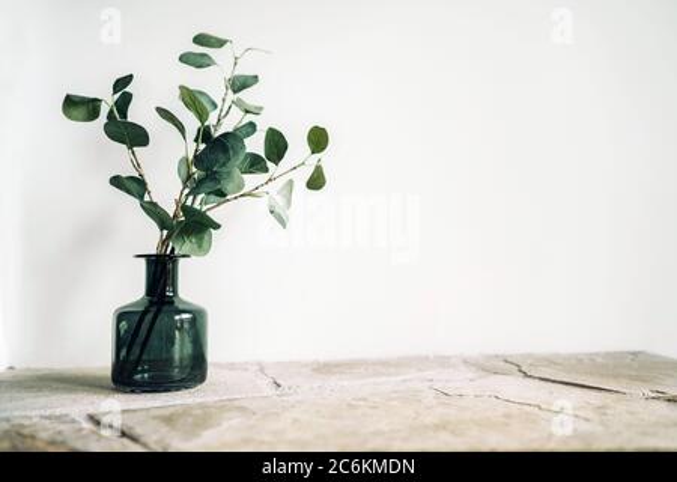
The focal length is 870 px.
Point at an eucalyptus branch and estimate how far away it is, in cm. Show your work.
Location: (215, 160)
Endpoints: (62, 109), (324, 184)
Span in the image = sqrt((324 - 62)^2 + (184 - 109)^2) = 273 px
Physical span ≈ 33.9 cm
Depth = focal length * physical span / span in the image = 870 * 33.9 / 273 = 108.0 cm
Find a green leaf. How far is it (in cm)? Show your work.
Location: (221, 152)
Endpoints: (196, 164), (242, 142)
Span in the image = sqrt((242 - 196)^2 + (164 - 142)^2) = 51 px
Physical span ≈ 6.2 cm
Depth = focal length * physical span / span in the image = 870 * 6.2 / 51 = 105.8 cm
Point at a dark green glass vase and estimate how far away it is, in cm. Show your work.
Location: (160, 335)
Endpoints: (155, 390), (166, 255)
Span in the image = sqrt((166 - 155)^2 + (390 - 255)^2) = 135 px
Physical span ≈ 16.7 cm
Depth = focal length * physical span / span in the image = 870 * 16.7 / 135 = 107.6 cm
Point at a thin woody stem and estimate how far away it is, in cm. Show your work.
Location: (259, 186)
Endpoints: (205, 211), (309, 158)
Span in the image = sqrt((309 - 205)^2 + (211 - 158)^2) = 117 px
Physical span ≈ 15.2 cm
Depth = focal length * physical span / span in the image = 870 * 15.2 / 117 = 113.0 cm
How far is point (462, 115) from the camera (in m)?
1.394
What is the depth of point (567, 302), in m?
1.427
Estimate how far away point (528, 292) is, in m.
1.413
